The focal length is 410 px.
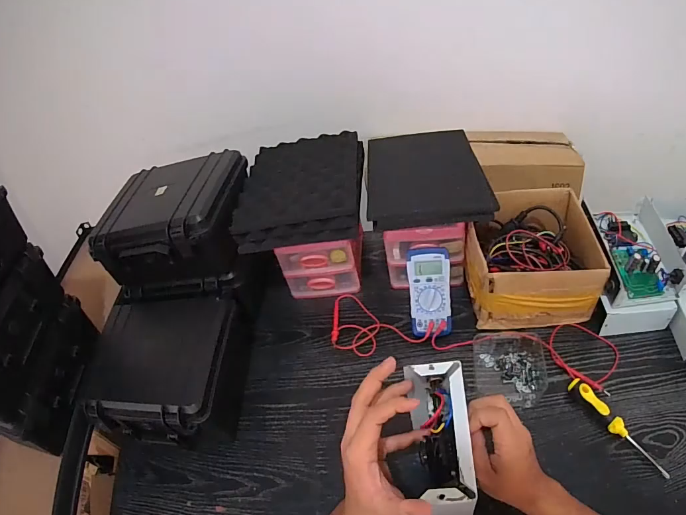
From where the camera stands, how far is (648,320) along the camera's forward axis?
523 millimetres

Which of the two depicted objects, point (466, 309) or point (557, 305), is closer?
point (557, 305)

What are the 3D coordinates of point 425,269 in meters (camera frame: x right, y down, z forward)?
(0.130, 0.019, 0.629)

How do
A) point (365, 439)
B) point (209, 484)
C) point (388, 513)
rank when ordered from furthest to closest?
point (209, 484) → point (365, 439) → point (388, 513)

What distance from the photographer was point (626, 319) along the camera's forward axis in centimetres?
52.5

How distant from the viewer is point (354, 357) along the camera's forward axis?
64.1 centimetres

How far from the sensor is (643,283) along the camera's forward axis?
53.6cm

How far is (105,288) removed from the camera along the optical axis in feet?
2.647

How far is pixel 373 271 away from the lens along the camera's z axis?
2.509 feet

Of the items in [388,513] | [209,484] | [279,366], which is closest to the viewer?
[388,513]

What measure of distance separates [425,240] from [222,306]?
13.31 inches

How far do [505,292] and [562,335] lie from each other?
148 mm

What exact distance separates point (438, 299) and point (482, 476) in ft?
1.010

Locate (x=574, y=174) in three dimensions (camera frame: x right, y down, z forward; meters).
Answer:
(0.597, -0.234, 0.932)

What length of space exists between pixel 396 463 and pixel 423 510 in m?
0.258

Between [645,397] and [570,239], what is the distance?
304mm

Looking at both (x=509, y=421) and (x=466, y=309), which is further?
(x=466, y=309)

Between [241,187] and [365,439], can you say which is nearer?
[365,439]

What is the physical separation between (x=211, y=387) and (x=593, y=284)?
22.54 inches

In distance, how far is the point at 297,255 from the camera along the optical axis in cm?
69.7

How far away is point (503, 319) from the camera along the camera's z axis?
23.33 inches

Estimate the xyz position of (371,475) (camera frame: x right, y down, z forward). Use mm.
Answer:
(19, 194, 327)

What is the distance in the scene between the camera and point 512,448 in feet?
1.125
